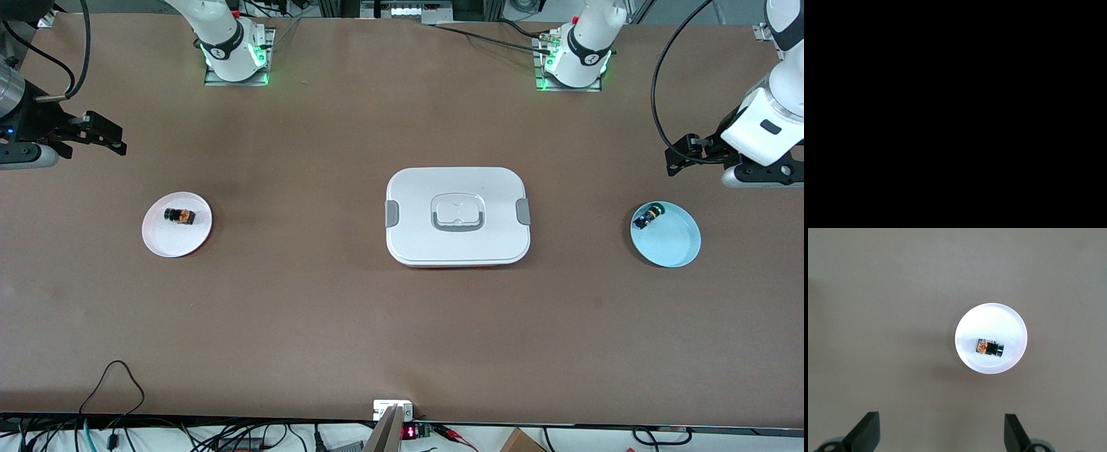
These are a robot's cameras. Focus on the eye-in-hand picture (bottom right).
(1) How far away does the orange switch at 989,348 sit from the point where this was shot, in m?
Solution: 0.543 metres.
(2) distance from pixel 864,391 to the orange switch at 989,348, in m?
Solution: 0.370 metres.
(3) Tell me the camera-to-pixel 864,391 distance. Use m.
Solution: 0.600 metres.
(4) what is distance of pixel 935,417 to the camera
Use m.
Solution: 0.610 metres.
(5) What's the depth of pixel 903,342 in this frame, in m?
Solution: 0.572 metres.
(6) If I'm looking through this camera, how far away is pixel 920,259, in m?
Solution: 0.532 metres.
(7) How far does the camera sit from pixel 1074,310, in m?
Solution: 0.547 metres.
